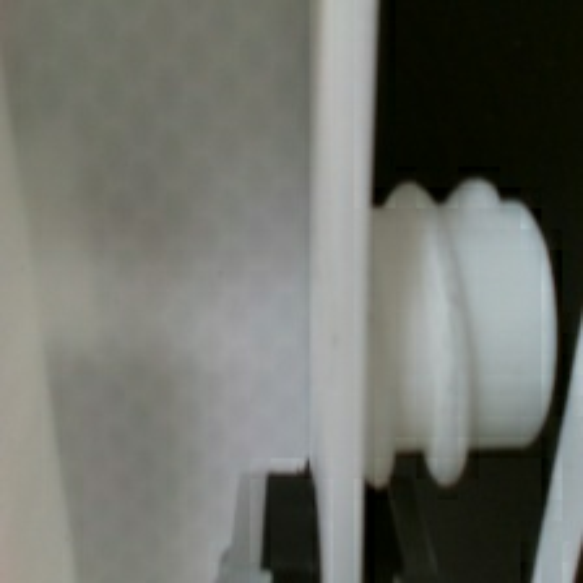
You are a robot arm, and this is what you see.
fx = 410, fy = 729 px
How much distance separates the camera from the surface at <506, 472>? Use mm.
111
Work out how far the surface at <568, 430> is from the camera's viewpoint. Use mm.
107
i need the depth for the surface at <464, 501>
Use mm.
112
Looking at this photo, what's the depth of the surface at <550, 446>? Use mm.
109
Say which is nearer to the lens: the surface at <459, 547> or the surface at <545, 113>.
surface at <545, 113>
